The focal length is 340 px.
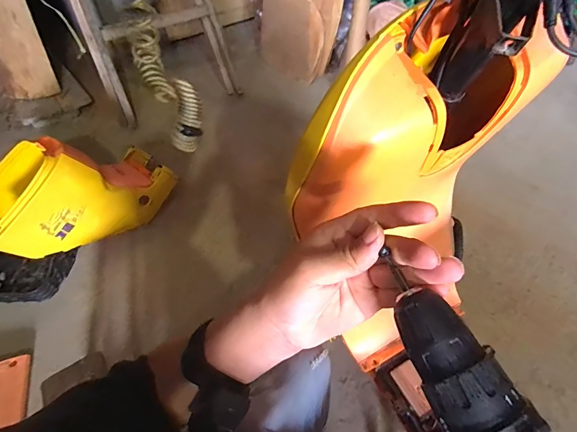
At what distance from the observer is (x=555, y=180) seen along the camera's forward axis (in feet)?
4.490

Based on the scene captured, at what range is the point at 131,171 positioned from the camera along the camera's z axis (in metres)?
1.198

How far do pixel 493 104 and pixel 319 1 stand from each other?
181.0 cm

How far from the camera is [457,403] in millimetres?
171

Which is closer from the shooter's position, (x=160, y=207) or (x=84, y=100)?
(x=160, y=207)

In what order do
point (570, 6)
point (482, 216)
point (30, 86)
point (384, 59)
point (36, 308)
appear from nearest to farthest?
1. point (570, 6)
2. point (384, 59)
3. point (36, 308)
4. point (482, 216)
5. point (30, 86)

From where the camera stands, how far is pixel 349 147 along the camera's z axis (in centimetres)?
28.8

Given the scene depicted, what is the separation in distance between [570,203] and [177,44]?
2.342 metres

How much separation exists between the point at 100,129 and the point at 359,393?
5.421 ft

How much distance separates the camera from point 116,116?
170.5 cm

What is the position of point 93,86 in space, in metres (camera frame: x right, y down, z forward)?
(-1.048, -0.697, 1.855)

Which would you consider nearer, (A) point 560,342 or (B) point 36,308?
(A) point 560,342

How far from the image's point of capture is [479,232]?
1.197 metres

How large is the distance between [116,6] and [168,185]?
3.280ft

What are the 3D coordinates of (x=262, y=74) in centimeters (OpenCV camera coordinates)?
(-17.0, -94.4, 225.5)

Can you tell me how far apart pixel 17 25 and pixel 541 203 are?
7.756ft

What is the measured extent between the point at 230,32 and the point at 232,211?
5.725ft

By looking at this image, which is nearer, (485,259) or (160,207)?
(485,259)

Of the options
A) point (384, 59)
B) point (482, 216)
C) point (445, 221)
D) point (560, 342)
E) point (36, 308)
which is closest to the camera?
point (384, 59)

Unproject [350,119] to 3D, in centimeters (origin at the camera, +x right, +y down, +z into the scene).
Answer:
(5.2, -8.1, 28.0)

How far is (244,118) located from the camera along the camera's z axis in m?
1.975

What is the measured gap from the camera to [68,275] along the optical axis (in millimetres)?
1164

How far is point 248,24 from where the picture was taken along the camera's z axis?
2430 mm
